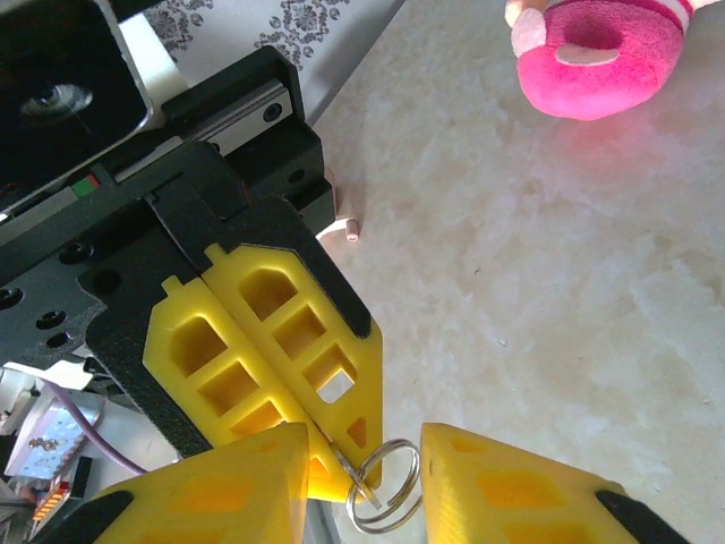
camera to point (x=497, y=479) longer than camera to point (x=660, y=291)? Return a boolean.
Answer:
False
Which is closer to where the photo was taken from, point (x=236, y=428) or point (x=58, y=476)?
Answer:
point (x=236, y=428)
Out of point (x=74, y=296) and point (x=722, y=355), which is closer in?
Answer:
Point (x=74, y=296) is closer.
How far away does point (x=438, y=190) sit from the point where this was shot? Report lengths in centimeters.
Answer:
37.3 cm from the camera.
